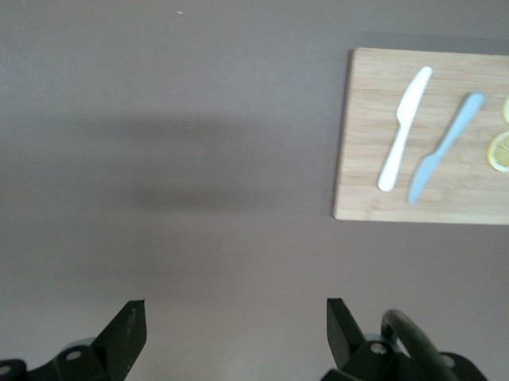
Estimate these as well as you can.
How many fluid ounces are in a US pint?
There are 16 US fluid ounces in a US pint.
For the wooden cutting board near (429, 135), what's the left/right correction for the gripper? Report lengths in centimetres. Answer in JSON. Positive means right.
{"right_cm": 25.7}
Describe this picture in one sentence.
A light wooden board holding two plastic-looking knives and lemon slices sits on a plain grey surface, with black gripper parts showing along the bottom edge.
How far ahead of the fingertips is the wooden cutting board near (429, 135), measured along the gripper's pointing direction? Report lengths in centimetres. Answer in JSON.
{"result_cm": 27.7}
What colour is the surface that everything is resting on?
Grey
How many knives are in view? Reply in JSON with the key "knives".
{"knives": 2}
